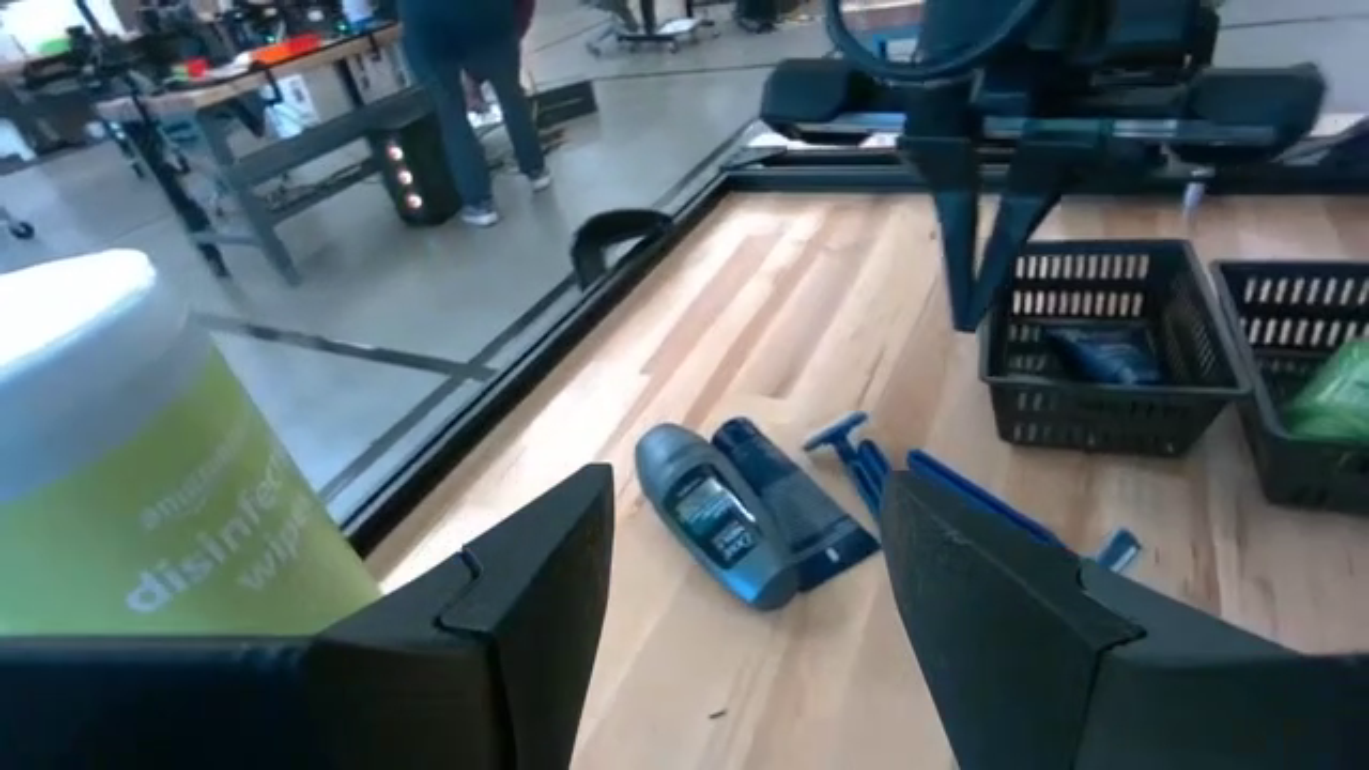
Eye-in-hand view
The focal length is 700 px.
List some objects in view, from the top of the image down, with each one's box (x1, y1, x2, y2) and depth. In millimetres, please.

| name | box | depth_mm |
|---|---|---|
| wooden workbench | [96, 24, 402, 122] | 2649 |
| black speaker | [528, 79, 597, 130] | 4209 |
| black speaker | [381, 111, 462, 227] | 3278 |
| wooden workbench | [370, 195, 1369, 770] | 525 |
| black plastic basket | [980, 240, 1247, 456] | 420 |
| disinfecting wipes canister | [0, 250, 379, 635] | 191 |
| black plastic basket | [1213, 261, 1369, 513] | 378 |
| blue packet | [1046, 327, 1164, 385] | 380 |

